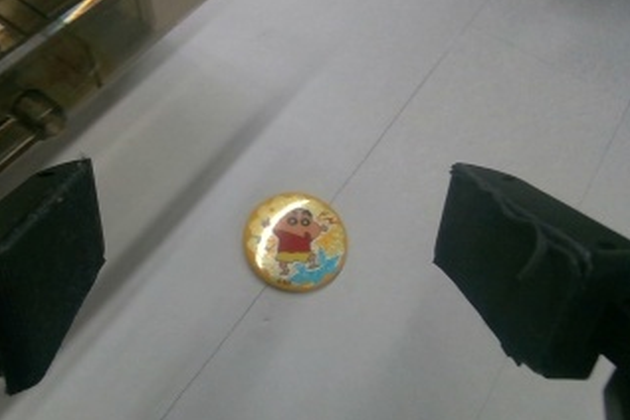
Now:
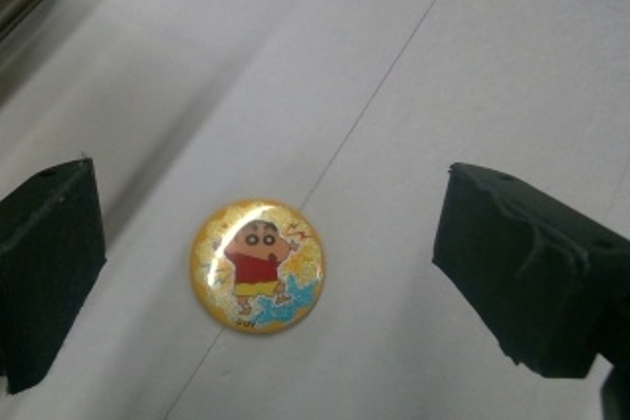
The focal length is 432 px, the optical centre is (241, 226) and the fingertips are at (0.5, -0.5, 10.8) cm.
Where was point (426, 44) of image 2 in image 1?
[432, 93]
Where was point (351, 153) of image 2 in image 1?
[371, 166]
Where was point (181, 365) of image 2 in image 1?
[231, 311]
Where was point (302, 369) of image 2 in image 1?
[326, 321]
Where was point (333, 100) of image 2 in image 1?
[358, 127]
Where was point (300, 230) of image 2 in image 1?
[329, 217]
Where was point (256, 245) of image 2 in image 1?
[295, 225]
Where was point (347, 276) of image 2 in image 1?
[365, 254]
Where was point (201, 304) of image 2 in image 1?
[250, 265]
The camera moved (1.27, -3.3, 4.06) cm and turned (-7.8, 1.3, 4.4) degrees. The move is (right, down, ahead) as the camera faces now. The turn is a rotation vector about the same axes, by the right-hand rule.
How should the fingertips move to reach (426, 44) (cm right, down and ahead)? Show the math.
Same point in image 1: (432, 93)
Lens distortion: small
Corrected for the turn = (432, 93) rotated by (7.8, -1.3, -4.4) degrees = (417, 12)
Shift in y = 12 - 44 = -32 px
Pixels from centre = 12 - 226 = -214 px
Depth = (focal length * move down - pixels from centre * move ahead) / shift = (432 * (-3.3) - (-214) * 4.06) / (-32) = (-1425.6 - (-868.84)) / (-32) = -556.76 / (-32) = 17.4 cm
Right of the camera = (x - centre x) * depth / focal length = (426 - 241) * 17.4 / 432 = 7.5 cm
Down from the camera = (y - centre y) * depth / focal length = (44 - 226) * 17.4 / 432 = -7.3 cm
From the fingertips = (right, down, depth) - fingertips = (7.5, -7.3, 17.4) - (0.5, -0.5, 10.8) = (7.0, -6.8, 6.6) cm
Between the fingers? no
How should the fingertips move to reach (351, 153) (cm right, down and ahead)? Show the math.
Same point in image 1: (371, 166)
Lens distortion: small
Corrected for the turn = (371, 166) rotated by (7.8, -1.3, -4.4) degrees = (357, 95)
Shift in y = 95 - 153 = -58 px
Pixels from centre = 95 - 226 = -131 px
Depth = (focal length * move down - pixels from centre * move ahead) / shift = (432 * (-3.3) - (-131) * 4.06) / (-58) = (-1425.6 - (-531.86)) / (-58) = -893.74 / (-58) = 15.4 cm
Right of the camera = (x - centre x) * depth / focal length = (351 - 241) * 15.4 / 432 = 3.9 cm
Down from the camera = (y - centre y) * depth / focal length = (153 - 226) * 15.4 / 432 = -2.6 cm
From the fingertips = (right, down, depth) - fingertips = (3.9, -2.6, 15.4) - (0.5, -0.5, 10.8) = (3.4, -2.1, 4.6) cm
Between the fingers? no
